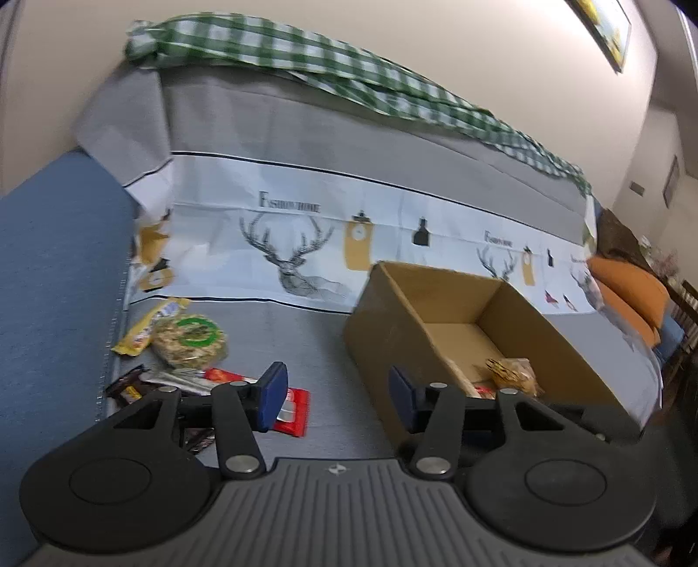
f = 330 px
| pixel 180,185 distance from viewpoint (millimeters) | 472 |
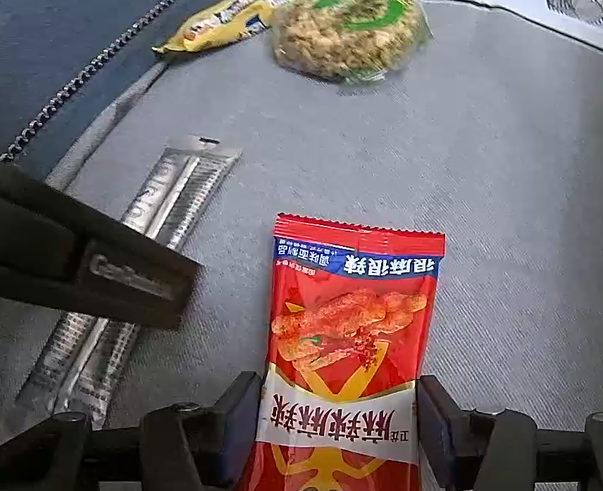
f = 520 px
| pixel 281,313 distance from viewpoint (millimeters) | 157 |
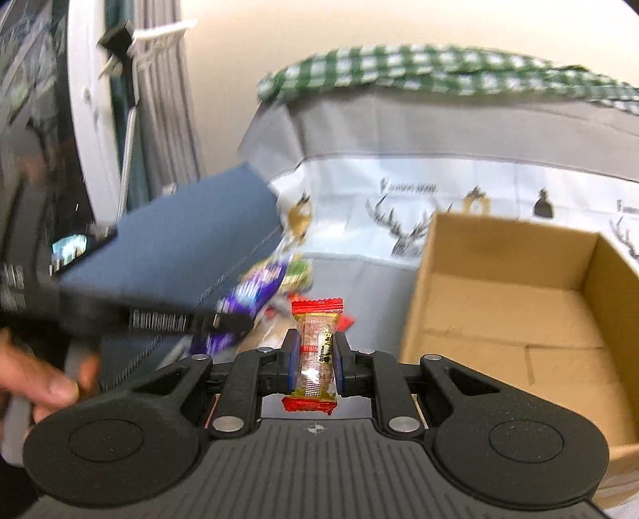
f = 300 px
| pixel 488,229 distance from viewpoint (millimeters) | 365 |
